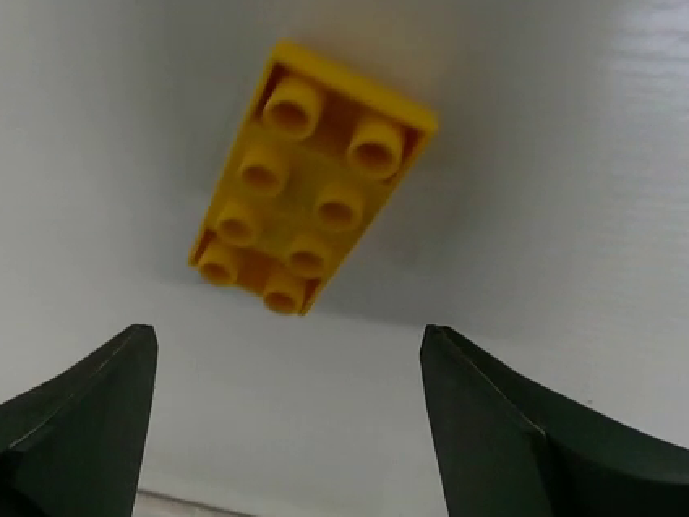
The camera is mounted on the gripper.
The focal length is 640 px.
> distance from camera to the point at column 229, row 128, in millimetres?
140 millimetres
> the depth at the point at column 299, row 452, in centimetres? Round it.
25 centimetres
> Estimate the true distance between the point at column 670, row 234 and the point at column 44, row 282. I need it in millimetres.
177 millimetres
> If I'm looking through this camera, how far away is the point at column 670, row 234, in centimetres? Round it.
14 centimetres
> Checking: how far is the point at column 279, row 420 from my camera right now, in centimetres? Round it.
23 centimetres
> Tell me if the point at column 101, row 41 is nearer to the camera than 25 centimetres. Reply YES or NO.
YES
